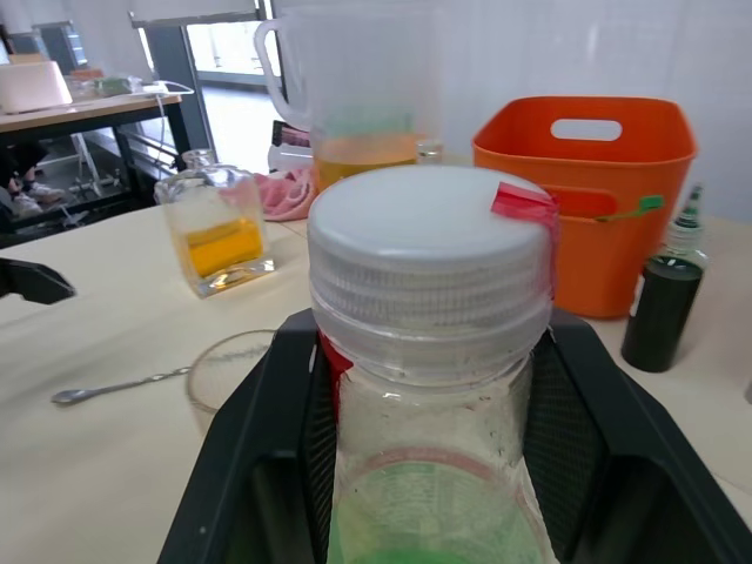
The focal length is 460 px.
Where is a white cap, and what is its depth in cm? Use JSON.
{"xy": [424, 241], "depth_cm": 5.8}
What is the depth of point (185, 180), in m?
0.462
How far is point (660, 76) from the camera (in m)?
0.692
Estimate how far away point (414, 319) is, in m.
0.059
